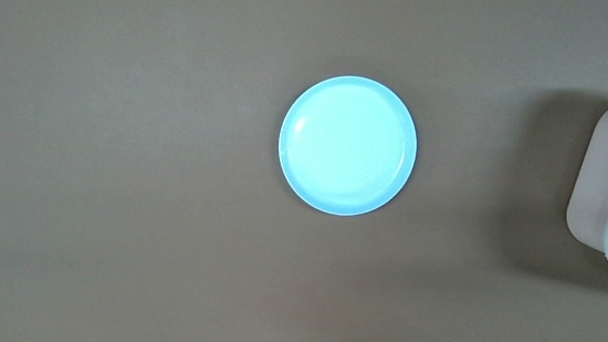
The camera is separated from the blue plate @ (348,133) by 58.8 cm.
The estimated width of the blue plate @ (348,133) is 18.5 cm.
